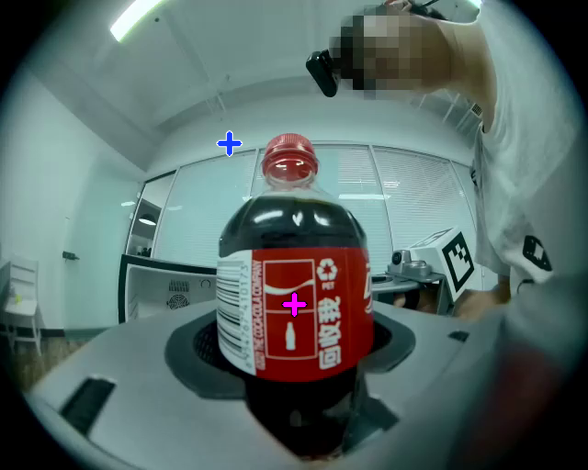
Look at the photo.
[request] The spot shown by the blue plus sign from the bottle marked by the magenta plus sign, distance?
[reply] My estimate is 68.3 in.
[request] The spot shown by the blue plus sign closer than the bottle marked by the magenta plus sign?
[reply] No.
